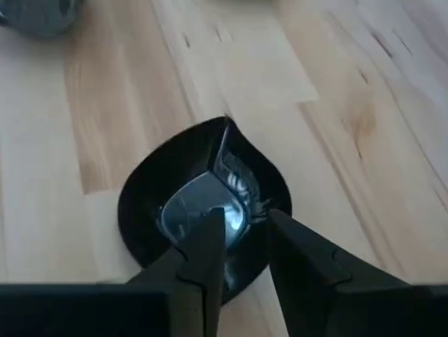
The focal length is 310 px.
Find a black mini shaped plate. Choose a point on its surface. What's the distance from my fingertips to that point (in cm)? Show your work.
Where the fingertips would meet: at (246, 221), depth ≈ 10.9 cm
Black mini shaped plate: at (207, 172), depth ≈ 16.0 cm
Ahead = object depth - fingertip depth = 16.0 - 10.9 = 5.1 cm
Right of the fingertips ≈ -1.5 cm
Down from the fingertips ≈ -1.6 cm
Distance = √(ahead² + right² + down²) = √(5.1² + (-1.5)² + (-1.6)²) = 5.6 cm
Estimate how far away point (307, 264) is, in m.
0.069
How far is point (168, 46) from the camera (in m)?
0.239
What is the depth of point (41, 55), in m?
0.223
